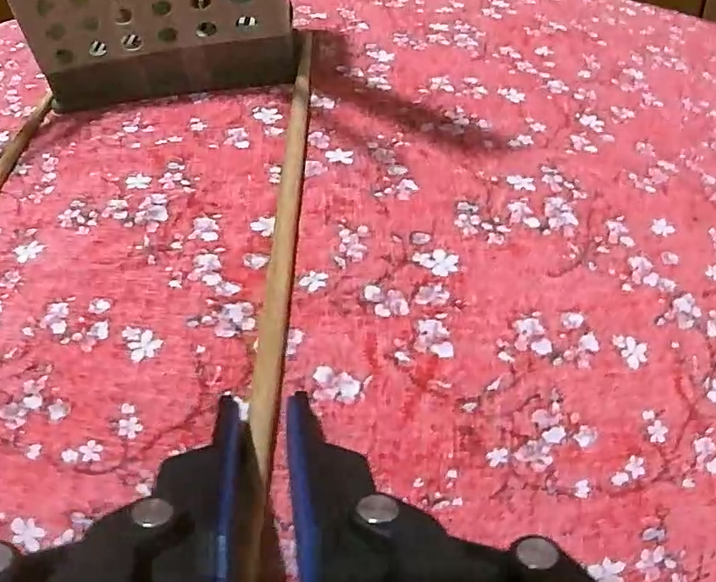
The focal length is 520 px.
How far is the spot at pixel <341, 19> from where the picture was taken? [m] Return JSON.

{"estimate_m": 0.265}

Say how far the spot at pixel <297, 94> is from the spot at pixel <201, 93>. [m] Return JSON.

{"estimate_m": 0.049}

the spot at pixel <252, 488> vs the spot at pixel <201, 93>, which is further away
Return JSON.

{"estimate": "spot at pixel <201, 93>"}

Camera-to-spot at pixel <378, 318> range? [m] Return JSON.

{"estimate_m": 0.148}

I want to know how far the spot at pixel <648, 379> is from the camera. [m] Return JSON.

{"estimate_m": 0.136}

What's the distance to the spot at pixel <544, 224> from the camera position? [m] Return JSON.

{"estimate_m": 0.171}

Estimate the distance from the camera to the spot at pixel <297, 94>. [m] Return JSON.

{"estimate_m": 0.214}

